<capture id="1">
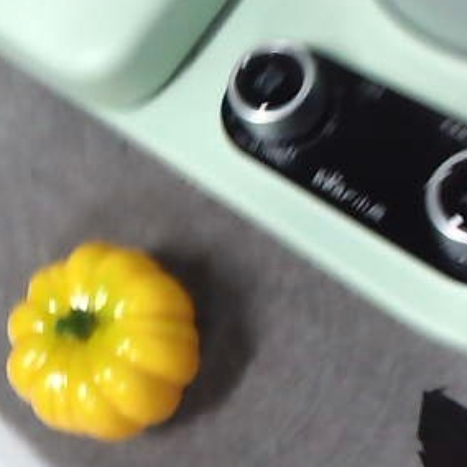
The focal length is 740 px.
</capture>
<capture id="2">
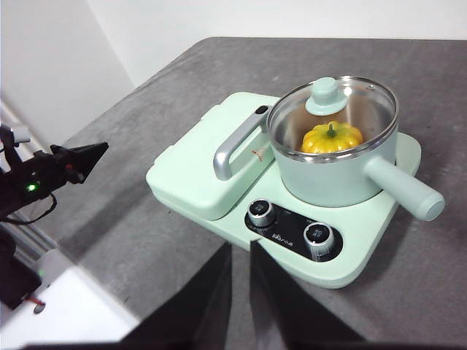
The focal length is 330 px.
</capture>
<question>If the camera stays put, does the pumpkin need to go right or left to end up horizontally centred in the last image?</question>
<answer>left</answer>
